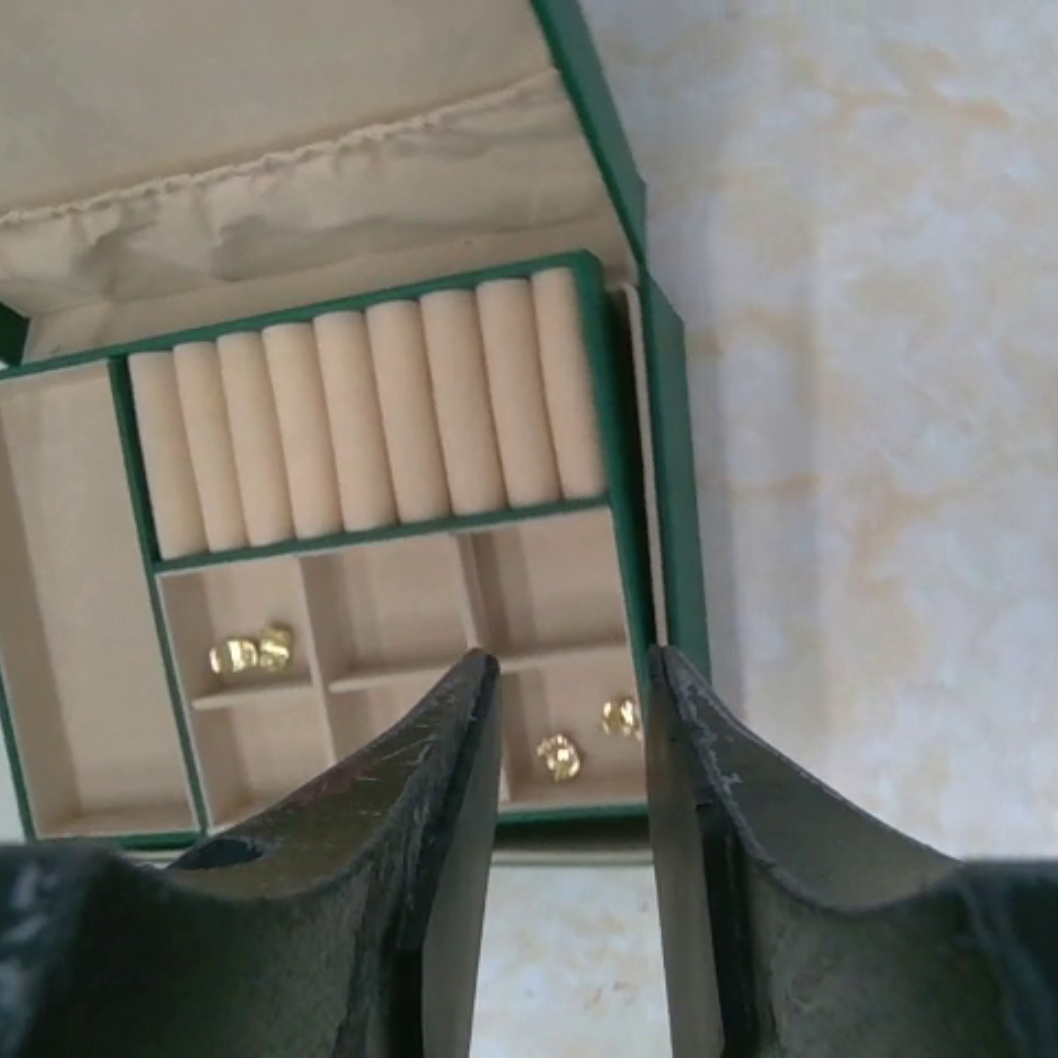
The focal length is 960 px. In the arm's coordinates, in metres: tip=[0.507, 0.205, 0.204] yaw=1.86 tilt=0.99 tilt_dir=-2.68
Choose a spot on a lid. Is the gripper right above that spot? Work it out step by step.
Lid: at (159, 164)
Going straight down, the gripper lands at: (718, 648)
Offset right in the picture ≈ -0.135 m
Offset up in the picture ≈ 0.131 m
Picture right, in the arm's axes = (cos(yaw), sin(yaw)) = (cos(1.86), sin(1.86)) = (-0.285, 0.958)
Picture up, in the arm's axes = (-sin(yaw), cos(yaw)) = (-0.958, -0.285)
Move = offset right · picture right + offset up · picture up = -0.135 · (-0.285, 0.958) + 0.131 · (-0.958, -0.285) = (-0.087, -0.167) m
Goal = tip + move = (0.507, 0.205) + (-0.087, -0.167) = (0.420, 0.038) m
Distance to move = √((-0.087)² + (-0.167)²) = 0.188 m
Lined up (within 0.02 m)? 0.188 ≥ 0.02, so no
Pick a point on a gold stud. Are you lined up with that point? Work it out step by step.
Gold stud: at (554, 750)
Going straight down, the gripper lands at: (718, 648)
Offset right in the picture ≈ -0.042 m
Offset up in the picture ≈ -0.029 m
Picture right, in the arm's axes = (cos(yaw), sin(yaw)) = (cos(1.86), sin(1.86)) = (-0.285, 0.958)
Picture up, in the arm's axes = (-sin(yaw), cos(yaw)) = (-0.958, -0.285)
Move = offset right · picture right + offset up · picture up = -0.042 · (-0.285, 0.958) + (-0.029) · (-0.958, -0.285) = (0.040, -0.032) m
Goal = tip + move = (0.507, 0.205) + (0.040, -0.032) = (0.547, 0.173) m
Distance to move = √(0.040² + (-0.032)²) = 0.051 m
Lined up (within 0.02 m)? 0.051 ≥ 0.02, so no
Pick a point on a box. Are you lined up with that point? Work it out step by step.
Box: at (250, 210)
Going straight down, the gripper lands at: (718, 648)
Offset right in the picture ≈ -0.118 m
Offset up in the picture ≈ 0.123 m
Picture right, in the arm's axes = (cos(yaw), sin(yaw)) = (cos(1.86), sin(1.86)) = (-0.285, 0.958)
Picture up, in the arm's axes = (-sin(yaw), cos(yaw)) = (-0.958, -0.285)
Move = offset right · picture right + offset up · picture up = -0.118 · (-0.285, 0.958) + 0.123 · (-0.958, -0.285) = (-0.084, -0.148) m
Goal = tip + move = (0.507, 0.205) + (-0.084, -0.148) = (0.423, 0.057) m
Distance to move = √((-0.084)² + (-0.148)²) = 0.170 m
Lined up (within 0.02 m)? 0.170 ≥ 0.02, so no
